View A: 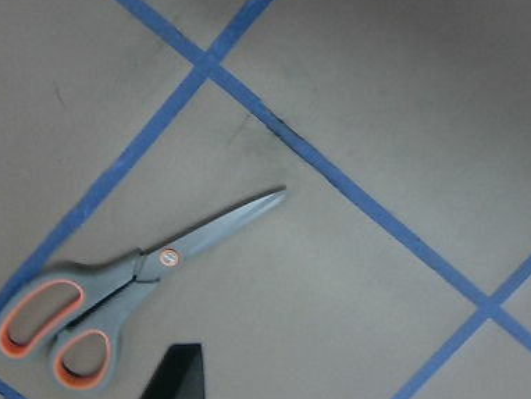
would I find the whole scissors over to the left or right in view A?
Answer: Left
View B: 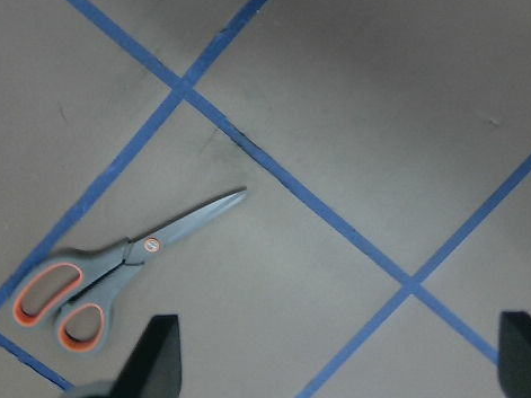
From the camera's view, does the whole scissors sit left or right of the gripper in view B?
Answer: Left
